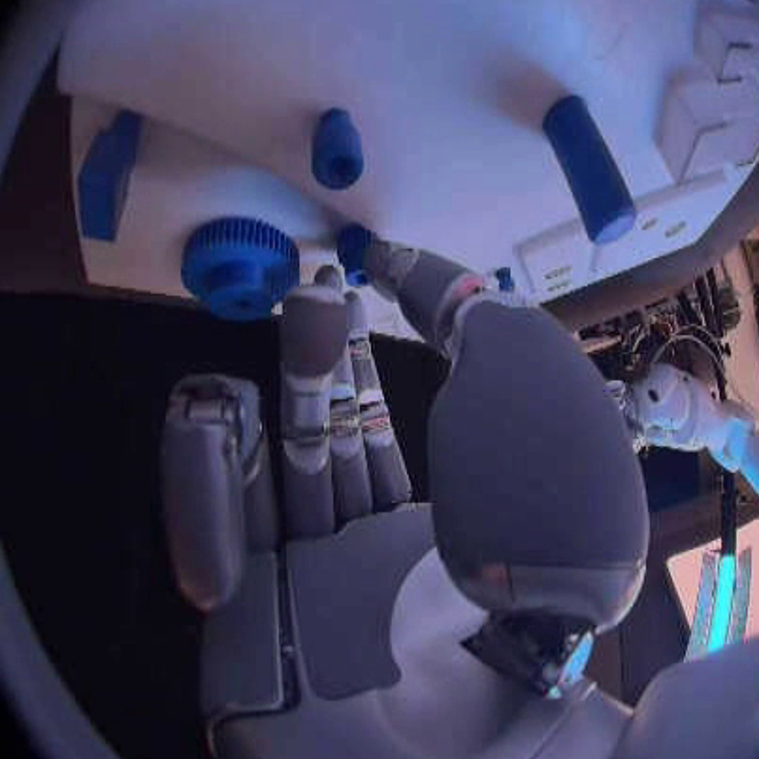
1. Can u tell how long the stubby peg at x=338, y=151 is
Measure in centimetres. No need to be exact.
Around 2 centimetres
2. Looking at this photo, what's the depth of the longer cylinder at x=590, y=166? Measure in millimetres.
Around 54 millimetres
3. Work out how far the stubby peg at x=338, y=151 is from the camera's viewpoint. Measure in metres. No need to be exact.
Around 0.05 metres
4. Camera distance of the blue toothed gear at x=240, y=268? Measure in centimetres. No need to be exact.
Around 10 centimetres
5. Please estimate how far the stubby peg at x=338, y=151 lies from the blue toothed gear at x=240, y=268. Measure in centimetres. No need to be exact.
Around 8 centimetres
